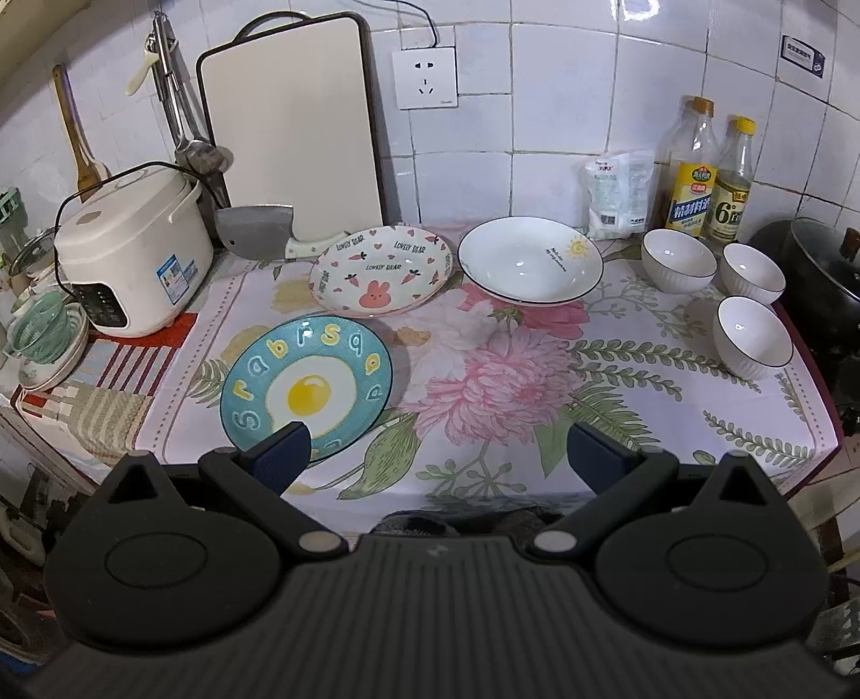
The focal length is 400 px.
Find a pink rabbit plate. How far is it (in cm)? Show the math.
Pixel: (383, 270)
Edges: (310, 289), (451, 253)
Size in pixels = sqrt((451 - 310)**2 + (289 - 253)**2) = 146 px
Actual size ~ 20.5 cm
Depth = focal length * actual size / size in pixels = 400 * 20.5 / 146 = 56.2 cm
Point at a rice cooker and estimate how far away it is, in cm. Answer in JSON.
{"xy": [135, 253], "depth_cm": 44.2}
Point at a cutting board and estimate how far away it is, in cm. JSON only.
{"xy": [288, 105], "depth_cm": 49.9}
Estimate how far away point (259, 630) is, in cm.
3.9
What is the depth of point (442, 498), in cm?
35.7
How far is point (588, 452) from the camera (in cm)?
12.2
